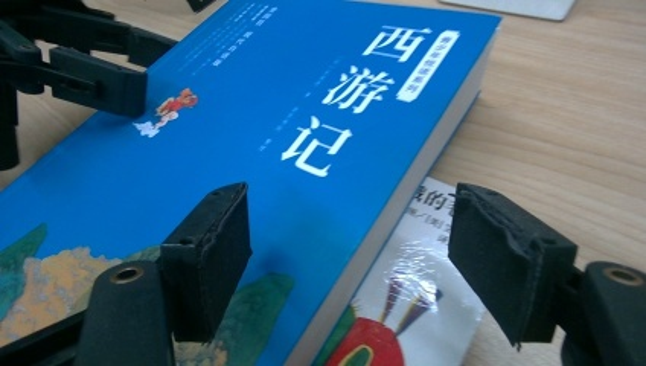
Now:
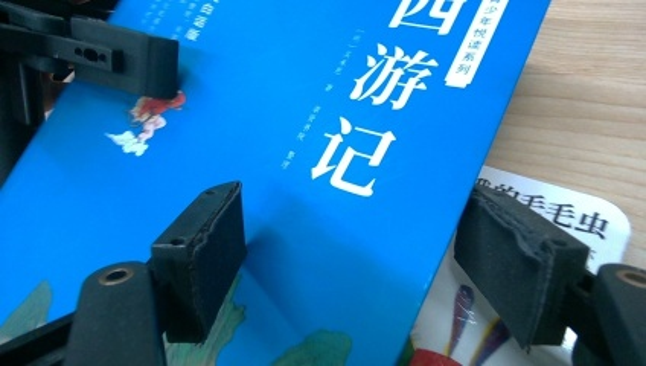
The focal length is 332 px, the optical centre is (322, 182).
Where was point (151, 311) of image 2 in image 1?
on the gripper
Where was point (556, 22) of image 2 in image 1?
[490, 63]
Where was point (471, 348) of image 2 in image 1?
[399, 316]
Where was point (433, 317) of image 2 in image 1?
[372, 293]
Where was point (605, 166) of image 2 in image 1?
[511, 183]
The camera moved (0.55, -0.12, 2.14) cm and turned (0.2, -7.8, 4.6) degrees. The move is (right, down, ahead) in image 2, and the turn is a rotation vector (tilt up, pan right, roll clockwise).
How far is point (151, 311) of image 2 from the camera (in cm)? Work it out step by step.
Same point in image 1: it moves with the camera, so can't triangulate
Depth by eye ≈ 5.2 cm
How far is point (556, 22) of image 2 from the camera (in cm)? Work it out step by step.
Same point in image 1: (490, 63)
Lens distortion: small
Corrected for the turn = (490, 63) rotated by (-0.2, 7.8, -4.6) degrees = (540, 39)
Shift in y = 39 - 22 = 17 px
Pixels from centre = 39 - 182 = -143 px
Depth = (focal length × move down - pixels from centre × move ahead) / shift = (332 × (-0.12) - (-143) × 2.14) / 17 = (-39.84 - (-306.02)) / 17 = 266.18 / 17 = 15.7 cm
